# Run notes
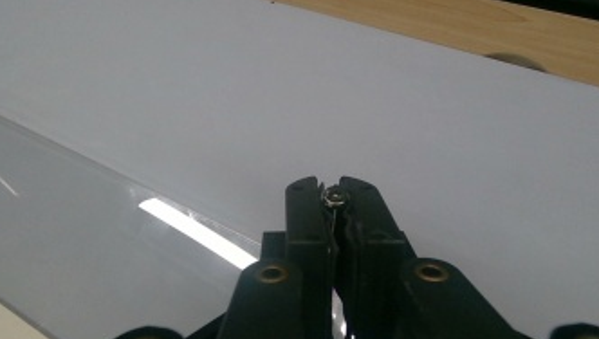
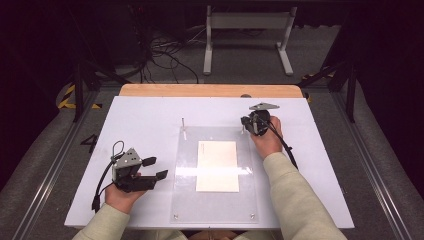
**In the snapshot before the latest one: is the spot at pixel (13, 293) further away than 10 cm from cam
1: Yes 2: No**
1: Yes

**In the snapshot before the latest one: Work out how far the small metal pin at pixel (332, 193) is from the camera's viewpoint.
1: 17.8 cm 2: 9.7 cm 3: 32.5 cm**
2: 9.7 cm

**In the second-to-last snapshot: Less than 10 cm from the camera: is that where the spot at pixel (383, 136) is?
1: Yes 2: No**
2: No

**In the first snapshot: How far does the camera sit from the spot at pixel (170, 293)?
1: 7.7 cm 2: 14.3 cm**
2: 14.3 cm

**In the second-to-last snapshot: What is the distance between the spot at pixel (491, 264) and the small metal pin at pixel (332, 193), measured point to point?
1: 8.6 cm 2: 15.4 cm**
1: 8.6 cm

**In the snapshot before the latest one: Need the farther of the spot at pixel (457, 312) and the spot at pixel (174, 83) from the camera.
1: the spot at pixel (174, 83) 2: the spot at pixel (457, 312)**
1: the spot at pixel (174, 83)

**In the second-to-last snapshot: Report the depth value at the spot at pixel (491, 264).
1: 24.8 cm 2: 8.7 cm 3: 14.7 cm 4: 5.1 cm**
3: 14.7 cm

